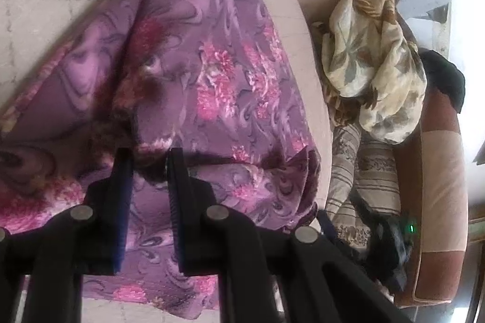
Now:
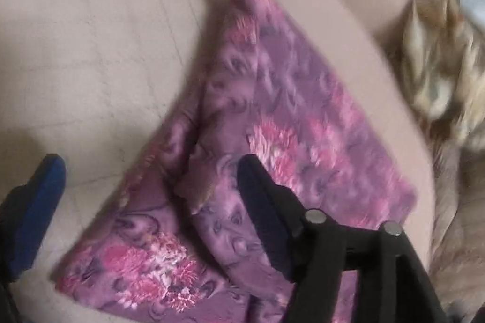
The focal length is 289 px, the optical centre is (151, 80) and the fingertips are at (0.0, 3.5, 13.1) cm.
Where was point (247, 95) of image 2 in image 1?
[203, 6]
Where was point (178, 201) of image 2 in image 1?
[85, 132]
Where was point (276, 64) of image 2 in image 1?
out of view
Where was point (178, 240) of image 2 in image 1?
[79, 186]
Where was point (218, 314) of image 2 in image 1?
[128, 276]
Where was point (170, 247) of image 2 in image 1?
[69, 196]
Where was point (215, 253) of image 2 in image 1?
[131, 204]
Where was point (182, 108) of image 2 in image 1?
[102, 7]
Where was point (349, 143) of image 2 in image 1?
[281, 76]
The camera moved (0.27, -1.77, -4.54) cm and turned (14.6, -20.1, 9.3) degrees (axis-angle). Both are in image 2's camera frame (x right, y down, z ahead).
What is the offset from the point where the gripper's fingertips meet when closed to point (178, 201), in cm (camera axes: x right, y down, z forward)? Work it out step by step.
In image 1: (85, 132)
Lens distortion: too large to triangulate
Depth ≈ 15.4 cm
Right of the camera ≈ 1.6 cm
Down from the camera ≈ 6.9 cm
Offset = (right, down, depth) − fingertips = (1.6, 6.9, 15.4) − (0.0, 3.5, 13.1) = (1.6, 3.4, 2.3) cm
Would the fingertips close on that exact spot? no
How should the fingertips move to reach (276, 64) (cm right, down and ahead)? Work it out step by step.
In image 1: out of view, so can't triangulate
Depth ≈ 22.3 cm
Right of the camera ≈ 10.3 cm
Down from the camera ≈ -1.3 cm
Offset = (right, down, depth) − fingertips = (10.3, -1.3, 22.3) − (0.0, 3.5, 13.1) = (10.3, -4.8, 9.2) cm
Would the fingertips close on that exact spot? no
